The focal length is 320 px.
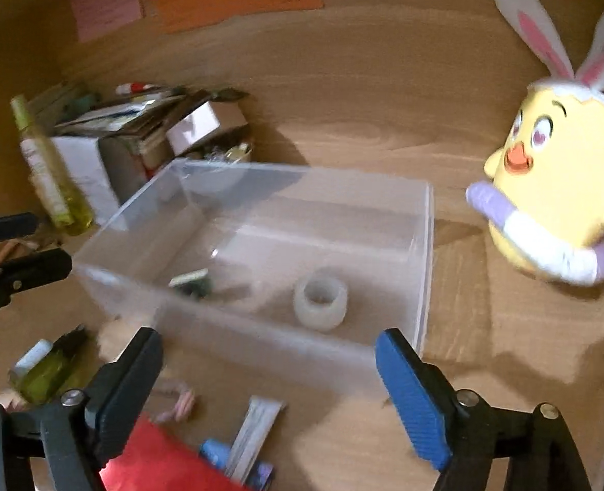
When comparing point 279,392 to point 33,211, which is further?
point 33,211

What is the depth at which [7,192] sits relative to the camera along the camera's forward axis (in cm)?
33.6

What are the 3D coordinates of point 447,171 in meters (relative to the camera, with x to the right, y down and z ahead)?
(0.177, -0.089, 0.346)

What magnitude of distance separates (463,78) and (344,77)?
133 mm

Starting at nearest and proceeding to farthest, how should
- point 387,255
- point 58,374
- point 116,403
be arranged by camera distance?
point 116,403 → point 58,374 → point 387,255

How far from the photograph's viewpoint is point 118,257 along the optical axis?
0.248m

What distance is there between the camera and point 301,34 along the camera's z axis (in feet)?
0.953

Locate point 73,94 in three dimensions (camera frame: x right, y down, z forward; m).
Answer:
(-0.369, -0.257, 0.377)

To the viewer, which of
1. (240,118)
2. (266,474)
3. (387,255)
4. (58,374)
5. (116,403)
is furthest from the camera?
(240,118)

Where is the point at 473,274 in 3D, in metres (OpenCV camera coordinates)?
(0.159, 0.026, 0.260)

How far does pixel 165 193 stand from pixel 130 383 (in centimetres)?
26.0

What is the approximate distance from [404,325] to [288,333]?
0.390 ft

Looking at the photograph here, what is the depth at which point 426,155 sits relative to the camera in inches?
13.54

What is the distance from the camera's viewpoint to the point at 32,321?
253mm

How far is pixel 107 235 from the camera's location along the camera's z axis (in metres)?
0.235

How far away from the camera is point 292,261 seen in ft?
0.964

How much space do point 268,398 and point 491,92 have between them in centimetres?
35.8

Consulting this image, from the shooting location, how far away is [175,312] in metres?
0.184

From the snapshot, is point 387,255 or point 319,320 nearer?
point 319,320

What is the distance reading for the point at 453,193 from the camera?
35.1 cm

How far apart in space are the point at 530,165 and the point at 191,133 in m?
0.340

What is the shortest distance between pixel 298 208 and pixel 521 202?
0.201m

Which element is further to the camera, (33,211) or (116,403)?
(33,211)
